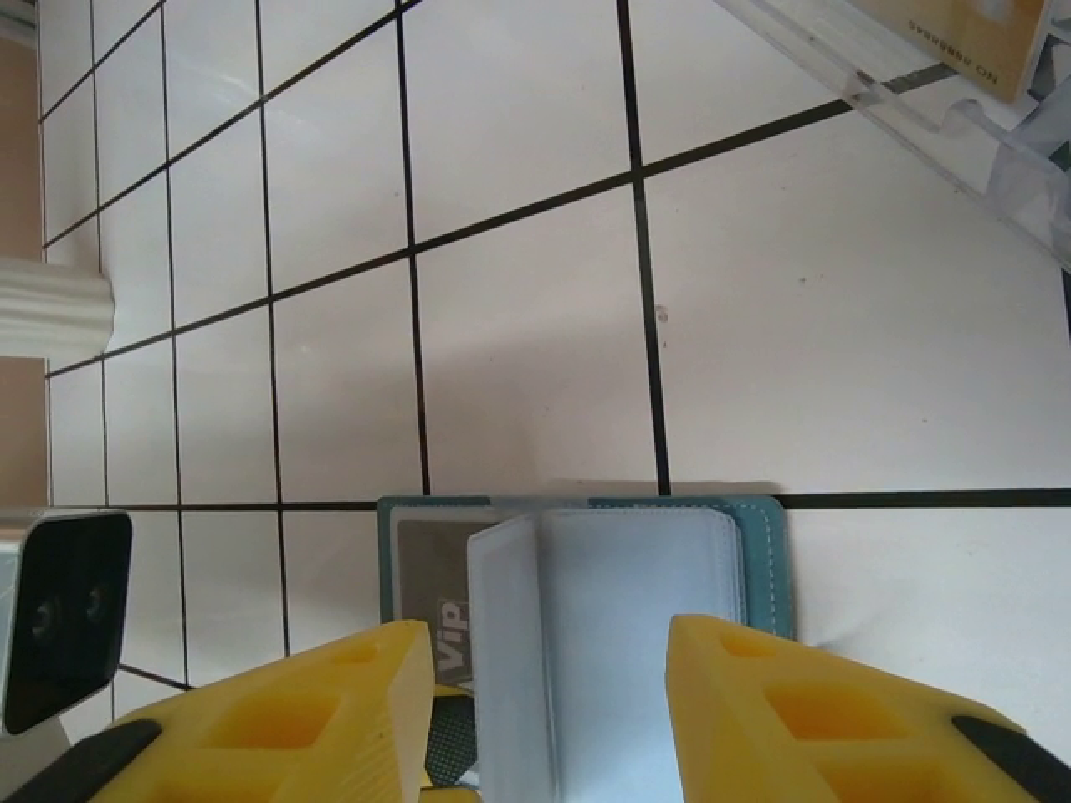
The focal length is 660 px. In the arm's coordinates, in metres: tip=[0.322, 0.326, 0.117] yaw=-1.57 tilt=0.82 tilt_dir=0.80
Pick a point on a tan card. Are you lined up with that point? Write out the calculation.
Tan card: at (988, 40)
Going straight down, the gripper lands at: (777, 559)
Gap right in the image ≈ 0.052 m
Gap up in the image ≈ 0.110 m
Image right, in the arm's axes = (cos(yaw), sin(yaw)) = (cos(-1.57), sin(-1.57)) = (0.001, -1.000)
Image up, in the arm's axes = (-sin(yaw), cos(yaw)) = (1.000, 0.001)
Move = gap right × image right + gap up × image up = 0.052 × (0.001, -1.000) + 0.110 × (1.000, 0.001) = (0.110, -0.052) m
New position = tip + move = (0.322, 0.326) + (0.110, -0.052) = (0.432, 0.274) m
Length of the move = √(0.110² + (-0.052)²) = 0.122 m
Lined up (within 0.02 m)? 0.122 ≥ 0.02, so no
